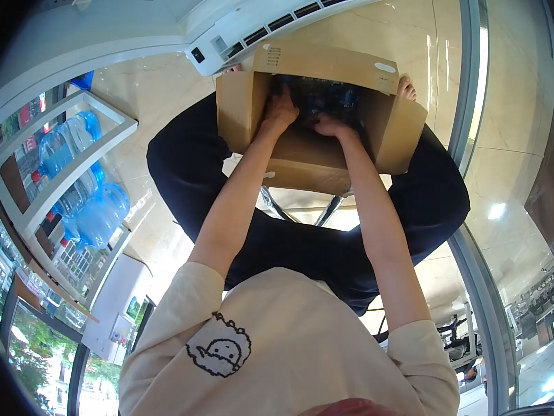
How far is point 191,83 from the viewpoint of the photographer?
25.08 inches

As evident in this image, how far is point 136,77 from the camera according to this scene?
61.0 cm

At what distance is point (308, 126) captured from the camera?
0.521 metres

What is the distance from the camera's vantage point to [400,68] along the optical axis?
49.1cm

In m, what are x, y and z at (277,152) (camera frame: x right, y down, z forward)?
(0.000, -0.114, 0.432)

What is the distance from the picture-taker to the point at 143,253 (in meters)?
1.445

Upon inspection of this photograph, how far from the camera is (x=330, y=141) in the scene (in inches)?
19.33

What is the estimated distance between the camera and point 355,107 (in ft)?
1.759

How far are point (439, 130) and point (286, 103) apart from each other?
0.613 m

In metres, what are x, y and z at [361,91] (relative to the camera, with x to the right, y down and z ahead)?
(0.232, -0.331, 0.501)

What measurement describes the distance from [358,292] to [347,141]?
1.047ft

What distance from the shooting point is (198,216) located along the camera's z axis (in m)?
0.348

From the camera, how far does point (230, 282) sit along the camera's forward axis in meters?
0.452

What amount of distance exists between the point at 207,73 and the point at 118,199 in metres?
1.085

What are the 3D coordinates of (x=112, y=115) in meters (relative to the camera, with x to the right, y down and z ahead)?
(-0.776, -0.423, 0.692)

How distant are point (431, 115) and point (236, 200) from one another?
759mm

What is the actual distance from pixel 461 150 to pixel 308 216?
735 millimetres
